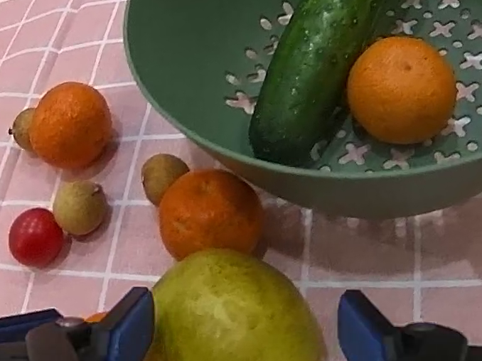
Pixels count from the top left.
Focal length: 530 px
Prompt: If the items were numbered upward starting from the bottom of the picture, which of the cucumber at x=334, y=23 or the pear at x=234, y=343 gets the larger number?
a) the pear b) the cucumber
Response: b

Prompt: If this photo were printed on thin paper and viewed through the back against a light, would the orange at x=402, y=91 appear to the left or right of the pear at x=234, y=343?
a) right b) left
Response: b

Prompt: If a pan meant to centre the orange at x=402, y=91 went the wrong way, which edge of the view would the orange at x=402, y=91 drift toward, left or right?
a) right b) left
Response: a

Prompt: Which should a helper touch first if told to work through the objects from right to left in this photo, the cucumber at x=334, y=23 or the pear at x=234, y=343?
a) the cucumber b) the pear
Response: a

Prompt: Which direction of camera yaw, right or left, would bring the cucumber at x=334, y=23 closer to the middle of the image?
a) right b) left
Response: a

